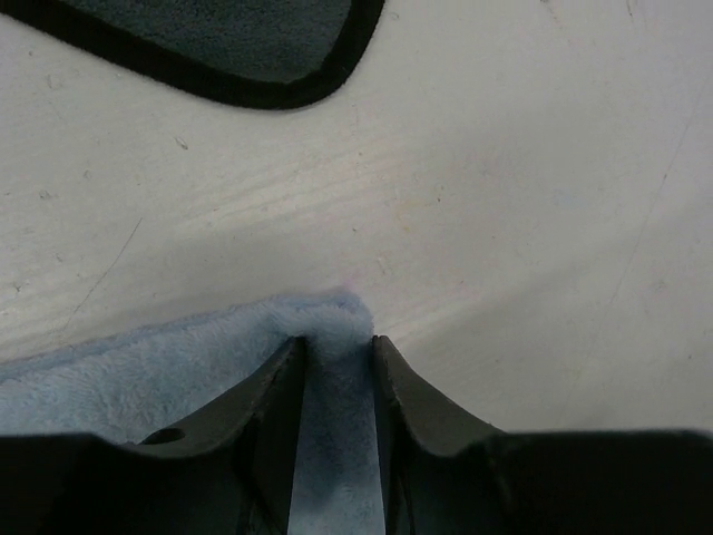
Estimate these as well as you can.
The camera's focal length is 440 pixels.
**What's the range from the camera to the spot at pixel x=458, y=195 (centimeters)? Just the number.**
16.9

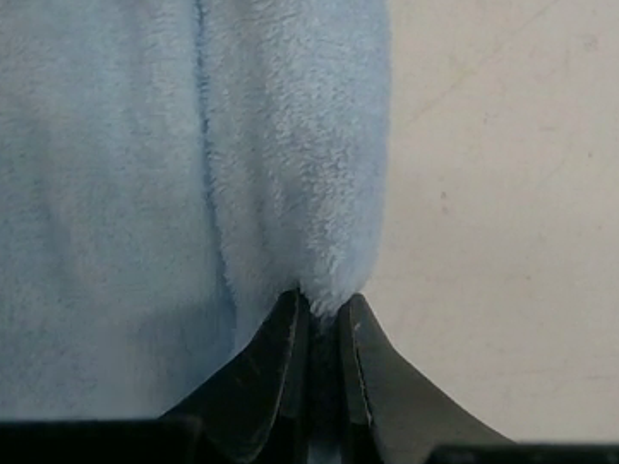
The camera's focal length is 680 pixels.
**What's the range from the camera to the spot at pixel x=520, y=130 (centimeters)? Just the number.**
22.4

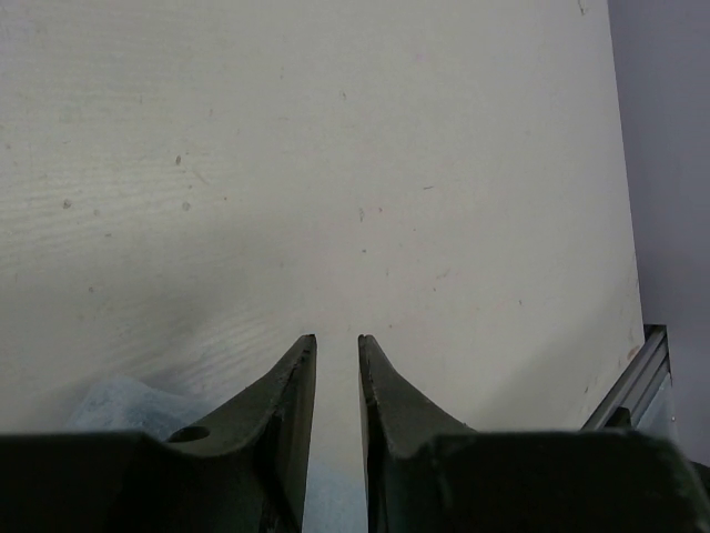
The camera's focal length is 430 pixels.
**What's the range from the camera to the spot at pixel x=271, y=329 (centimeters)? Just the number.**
20.3

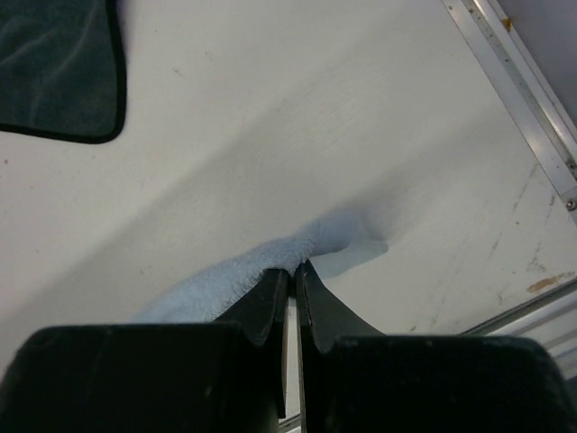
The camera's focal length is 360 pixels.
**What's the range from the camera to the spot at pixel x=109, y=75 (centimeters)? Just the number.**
41.0

